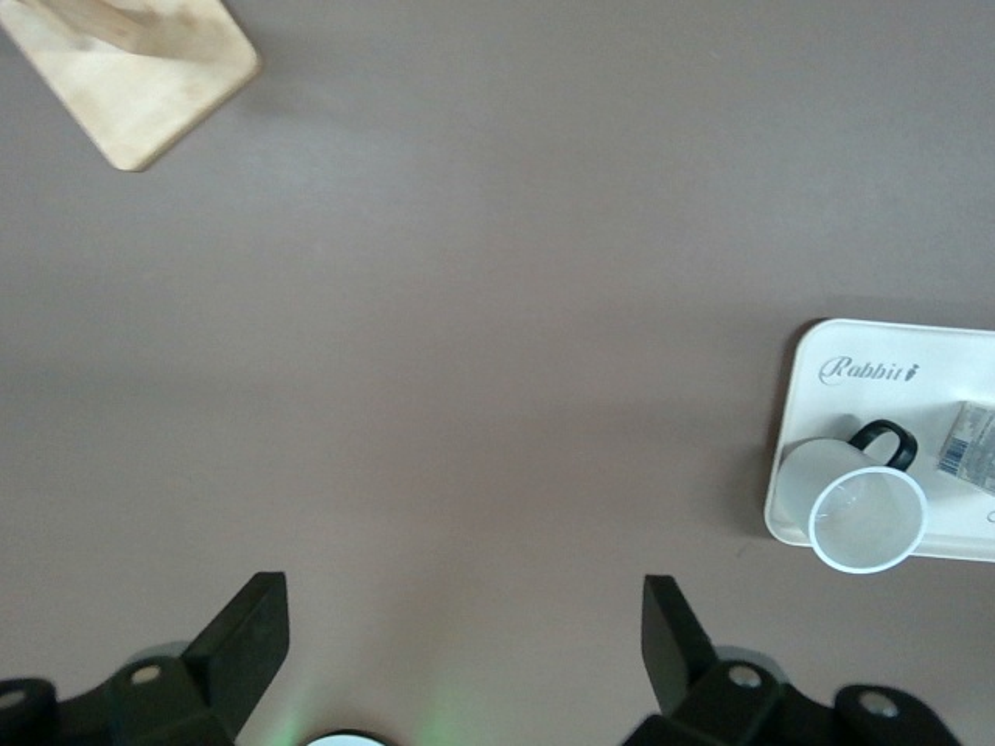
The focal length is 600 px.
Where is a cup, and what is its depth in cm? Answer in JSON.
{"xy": [858, 505], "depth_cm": 56.7}
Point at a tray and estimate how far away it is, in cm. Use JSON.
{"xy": [862, 372], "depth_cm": 54.4}
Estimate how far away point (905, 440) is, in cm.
48.8
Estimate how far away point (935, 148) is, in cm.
50.0
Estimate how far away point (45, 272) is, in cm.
55.4
